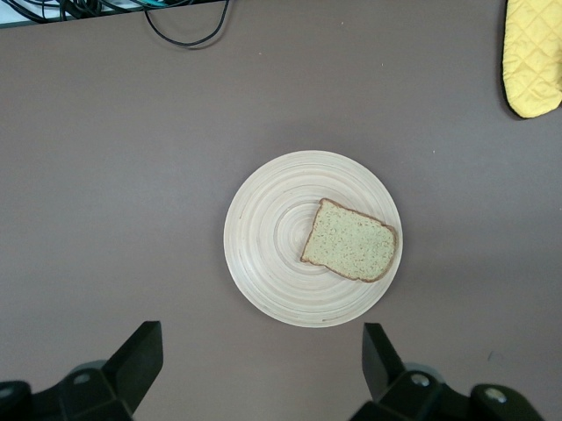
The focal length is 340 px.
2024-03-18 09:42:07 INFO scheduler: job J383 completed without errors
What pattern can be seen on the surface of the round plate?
It has concentric rings.
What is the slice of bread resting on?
A round, pale plate
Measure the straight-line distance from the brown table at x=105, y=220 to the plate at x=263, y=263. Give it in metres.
0.307 m
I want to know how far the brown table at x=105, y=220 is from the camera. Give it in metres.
0.632 m
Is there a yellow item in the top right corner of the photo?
Yes, a yellow item is partly visible there.
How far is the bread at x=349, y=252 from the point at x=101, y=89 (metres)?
0.540 m
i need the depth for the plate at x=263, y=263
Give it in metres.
0.606 m
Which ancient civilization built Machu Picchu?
The Inca
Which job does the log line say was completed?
The log line says job J383 was completed.
